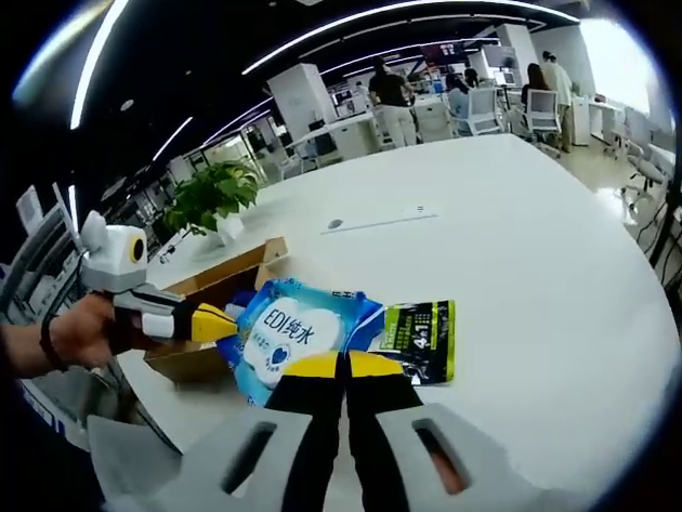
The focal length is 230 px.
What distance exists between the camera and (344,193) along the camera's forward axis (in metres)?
0.708

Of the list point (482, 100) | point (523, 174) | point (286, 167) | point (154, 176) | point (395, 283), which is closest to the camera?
point (395, 283)

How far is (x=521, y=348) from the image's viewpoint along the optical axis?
189 mm

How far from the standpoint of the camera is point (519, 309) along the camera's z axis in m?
0.226

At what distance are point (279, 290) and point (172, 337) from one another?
0.116 m

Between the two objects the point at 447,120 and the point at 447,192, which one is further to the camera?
the point at 447,120

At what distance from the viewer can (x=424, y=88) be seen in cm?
384.0

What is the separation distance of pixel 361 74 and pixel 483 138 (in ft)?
19.275

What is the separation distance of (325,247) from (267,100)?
237.82 inches

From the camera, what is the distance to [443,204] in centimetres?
46.6

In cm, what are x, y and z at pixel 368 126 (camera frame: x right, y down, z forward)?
(40.1, -190.0, 294.0)

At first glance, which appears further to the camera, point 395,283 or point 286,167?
point 286,167

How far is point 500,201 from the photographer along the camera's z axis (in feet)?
1.296

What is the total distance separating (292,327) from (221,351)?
0.094 metres

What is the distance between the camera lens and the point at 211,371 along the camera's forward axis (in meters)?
0.303

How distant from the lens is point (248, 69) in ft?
9.663

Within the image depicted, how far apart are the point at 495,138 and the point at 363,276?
33.30 inches

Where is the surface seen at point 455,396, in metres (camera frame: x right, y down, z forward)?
(0.122, 0.152, 0.189)

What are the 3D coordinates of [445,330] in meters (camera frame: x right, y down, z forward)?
(0.130, 0.094, 0.253)

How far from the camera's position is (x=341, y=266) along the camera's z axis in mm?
432

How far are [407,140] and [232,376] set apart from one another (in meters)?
2.768

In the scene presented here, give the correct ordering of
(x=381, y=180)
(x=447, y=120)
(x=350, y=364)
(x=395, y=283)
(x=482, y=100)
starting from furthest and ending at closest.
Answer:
(x=447, y=120), (x=482, y=100), (x=381, y=180), (x=395, y=283), (x=350, y=364)

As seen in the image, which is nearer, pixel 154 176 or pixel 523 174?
pixel 523 174
